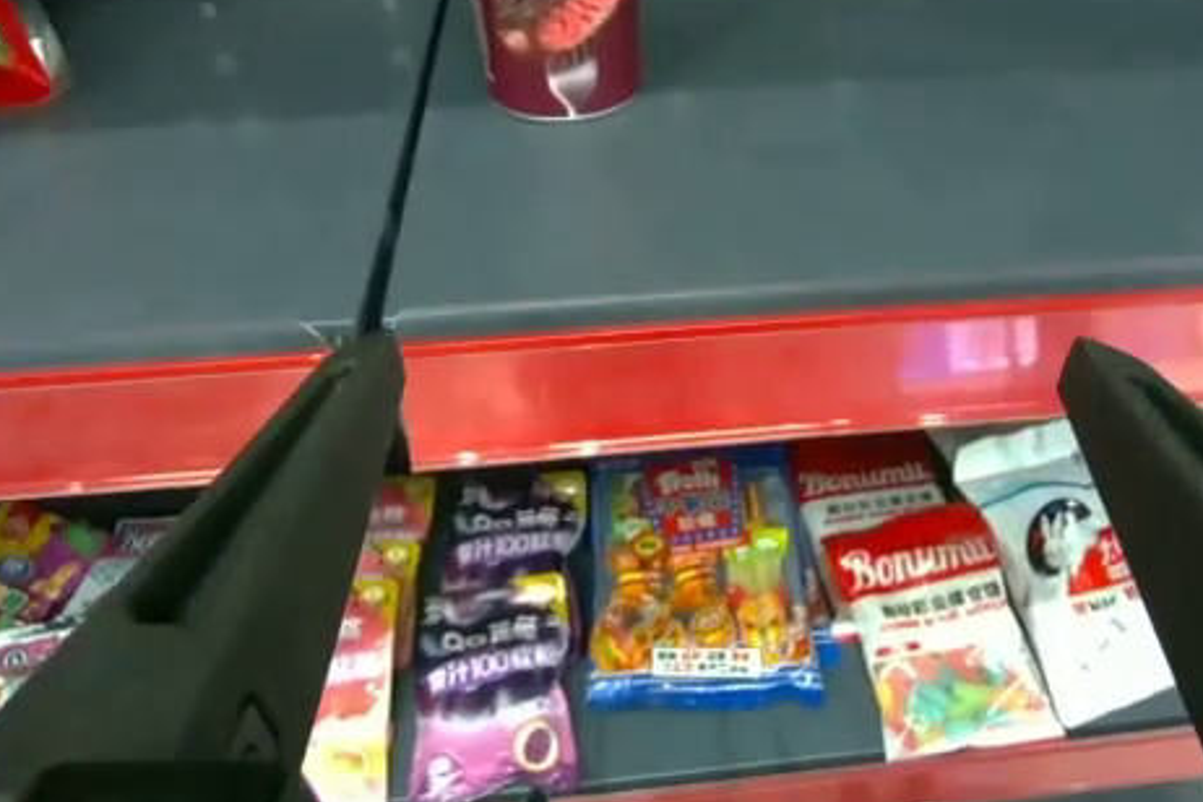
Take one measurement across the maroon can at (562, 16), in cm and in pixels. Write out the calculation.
Physical size ≈ 6.1 cm
Opposite edges: (478, 21), (636, 13)
Size in the image = √((636 - 478)² + (21 - 13)²) = 158 px
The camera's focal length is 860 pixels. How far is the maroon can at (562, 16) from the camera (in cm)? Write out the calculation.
Distance = focal length · physical size / size in the image = 860 · 6.1 / 158 = 33.2 cm
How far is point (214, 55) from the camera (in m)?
0.397
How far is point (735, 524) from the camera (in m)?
0.656
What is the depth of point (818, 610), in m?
0.632
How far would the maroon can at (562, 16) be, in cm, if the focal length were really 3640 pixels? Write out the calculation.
Distance = focal length · physical size / size in the image = 3640 · 6.1 / 158 = 140.5 cm
